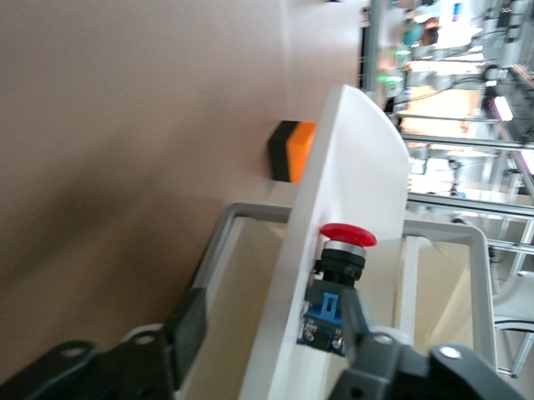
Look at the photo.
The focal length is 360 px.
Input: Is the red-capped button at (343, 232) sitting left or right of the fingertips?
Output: right
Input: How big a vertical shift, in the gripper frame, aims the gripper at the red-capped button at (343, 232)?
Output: 2.7 cm up
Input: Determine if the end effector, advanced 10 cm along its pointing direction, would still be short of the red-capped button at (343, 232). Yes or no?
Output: no
